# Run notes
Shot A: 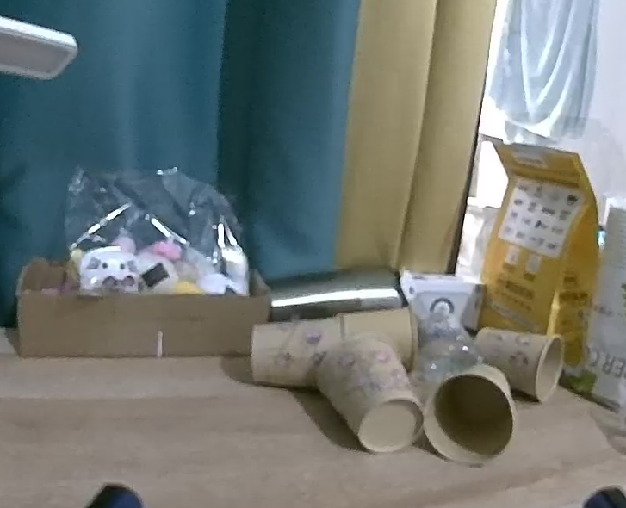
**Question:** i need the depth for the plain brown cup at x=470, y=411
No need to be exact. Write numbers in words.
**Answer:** Forty centimetres

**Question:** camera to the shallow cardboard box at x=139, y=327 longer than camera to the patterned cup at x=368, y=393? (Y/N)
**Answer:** Y

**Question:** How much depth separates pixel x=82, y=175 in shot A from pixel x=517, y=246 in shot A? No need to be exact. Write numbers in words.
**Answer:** Eight centimetres

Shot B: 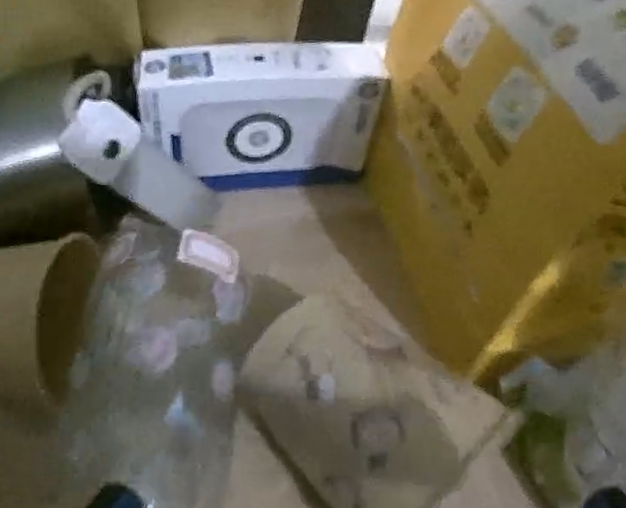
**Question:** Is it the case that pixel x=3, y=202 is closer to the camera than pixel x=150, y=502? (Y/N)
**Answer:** N

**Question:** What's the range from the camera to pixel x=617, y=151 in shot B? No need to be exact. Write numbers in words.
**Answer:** Twelve centimetres

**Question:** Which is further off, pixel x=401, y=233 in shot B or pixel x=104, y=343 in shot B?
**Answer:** Pixel x=401, y=233 in shot B

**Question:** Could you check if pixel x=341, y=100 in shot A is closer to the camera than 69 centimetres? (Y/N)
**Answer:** Y

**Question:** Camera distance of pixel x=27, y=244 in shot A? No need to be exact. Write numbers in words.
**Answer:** Fifty-three centimetres

